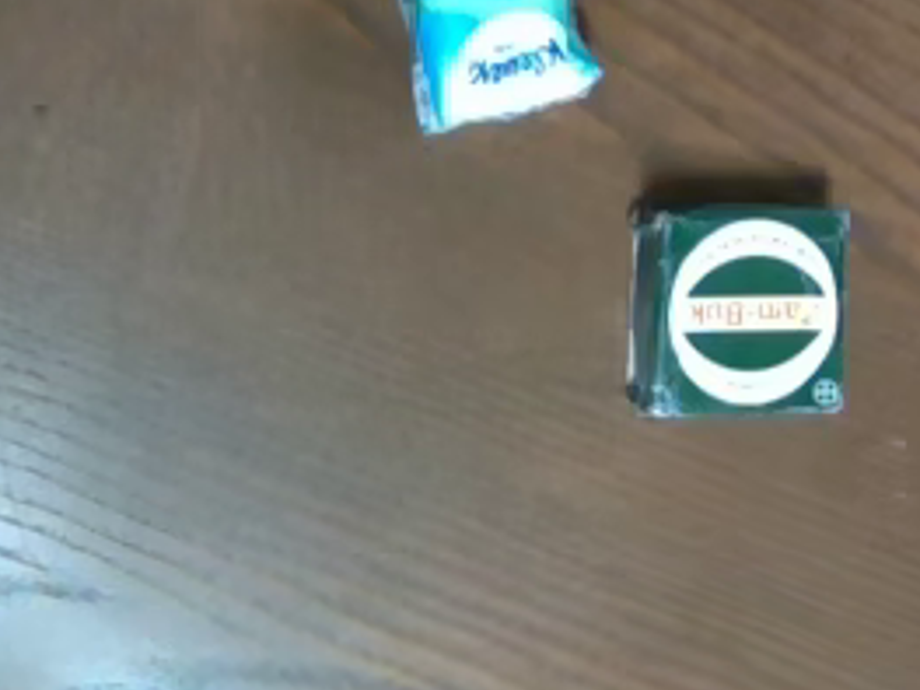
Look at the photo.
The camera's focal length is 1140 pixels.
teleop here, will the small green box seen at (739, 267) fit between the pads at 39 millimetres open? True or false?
False

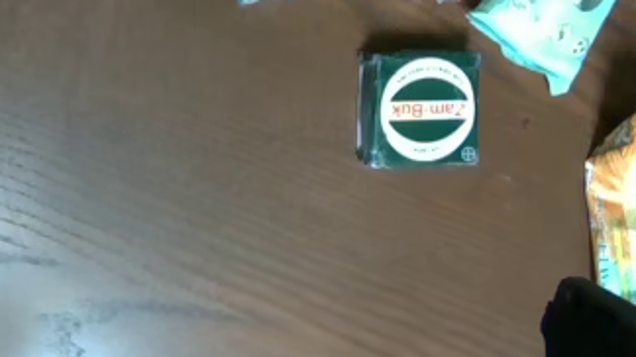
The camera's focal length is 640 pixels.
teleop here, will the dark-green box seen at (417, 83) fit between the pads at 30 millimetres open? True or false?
False

